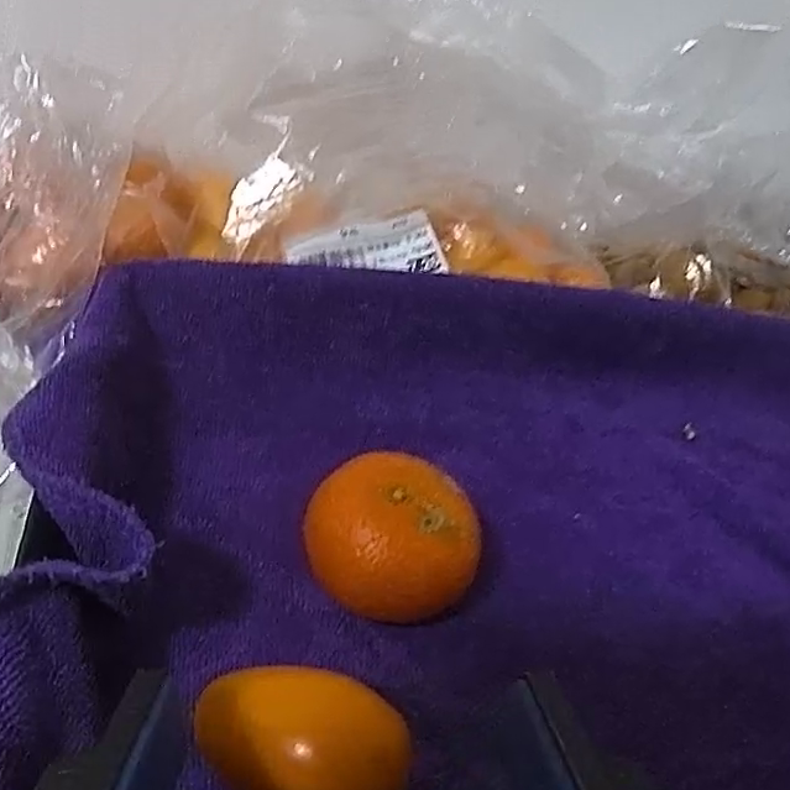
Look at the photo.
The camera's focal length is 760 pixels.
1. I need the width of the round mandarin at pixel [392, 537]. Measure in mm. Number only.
41
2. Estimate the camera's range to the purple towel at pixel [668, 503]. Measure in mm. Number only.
223
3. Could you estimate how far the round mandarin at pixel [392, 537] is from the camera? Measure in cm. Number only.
16.4
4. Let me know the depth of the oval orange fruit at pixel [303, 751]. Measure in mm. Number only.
127
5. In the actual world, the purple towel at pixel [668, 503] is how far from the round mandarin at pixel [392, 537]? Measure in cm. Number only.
10.9
